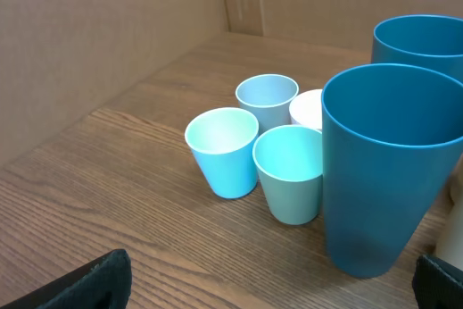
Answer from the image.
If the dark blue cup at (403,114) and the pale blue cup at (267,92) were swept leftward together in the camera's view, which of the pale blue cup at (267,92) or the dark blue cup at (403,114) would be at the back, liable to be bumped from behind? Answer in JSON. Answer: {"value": "the dark blue cup"}
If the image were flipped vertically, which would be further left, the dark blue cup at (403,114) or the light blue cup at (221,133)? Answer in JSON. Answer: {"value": "the light blue cup"}
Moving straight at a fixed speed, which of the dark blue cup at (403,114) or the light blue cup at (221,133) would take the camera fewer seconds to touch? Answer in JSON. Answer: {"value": "the dark blue cup"}
